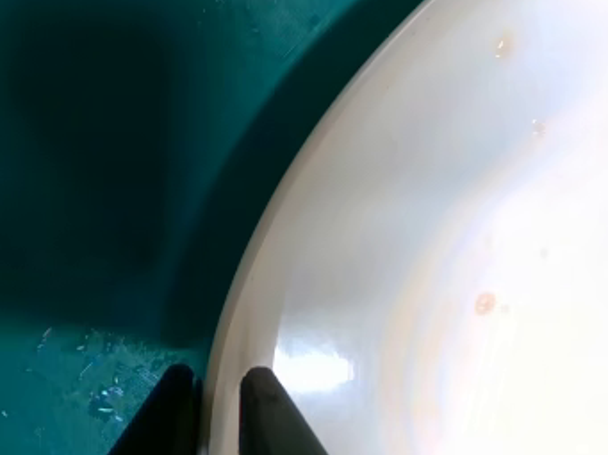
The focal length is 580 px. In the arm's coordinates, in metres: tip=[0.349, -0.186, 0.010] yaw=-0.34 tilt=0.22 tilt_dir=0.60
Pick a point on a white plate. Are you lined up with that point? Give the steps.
White plate: at (509, 302)
Where the gripper would land: (213, 384)
Gap right in the image ≈ 0.056 m
Gap up in the image ≈ 0.010 m
Image right, in the arm's axes = (cos(yaw), sin(yaw)) = (cos(-0.34), sin(-0.34)) = (0.943, -0.333)
Image up, in the arm's axes = (-sin(yaw), cos(yaw)) = (0.333, 0.943)
Move = gap right * image right + gap up * image up = 0.056 * (0.943, -0.333) + 0.010 * (0.333, 0.943) = (0.056, -0.009) m
New position = tip + move = (0.349, -0.186) + (0.056, -0.009) = (0.405, -0.195) m
Distance to move = sqrt(0.056^2 + (-0.009)^2) = 0.057 m
Lined up (within 0.02 m)? 0.057 >= 0.02, so no
